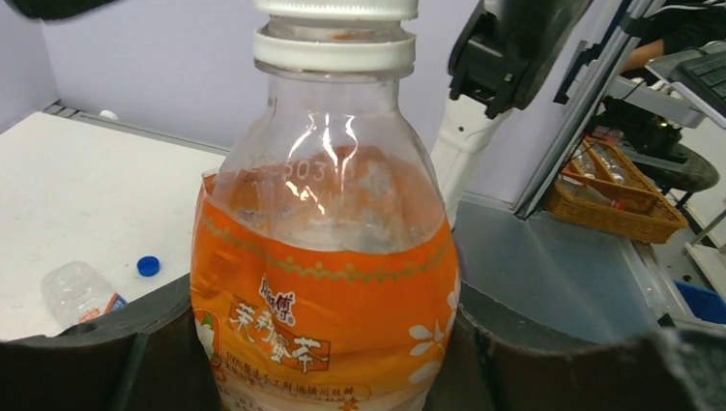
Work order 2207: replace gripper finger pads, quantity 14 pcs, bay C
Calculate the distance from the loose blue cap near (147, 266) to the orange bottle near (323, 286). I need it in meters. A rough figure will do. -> 0.61 m
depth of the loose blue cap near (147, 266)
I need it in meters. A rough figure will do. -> 0.59 m
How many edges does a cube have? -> Twelve edges
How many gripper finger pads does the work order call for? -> The work order calls for 14 pcs.
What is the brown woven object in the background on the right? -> It is a wicker-style basket.
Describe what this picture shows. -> A bottle with a bright orange label and a white cap is seen close up at a gripper, with a work area behind it.
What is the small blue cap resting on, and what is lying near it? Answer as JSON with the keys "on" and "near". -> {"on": "white tabletop", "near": "clear plastic bottle"}
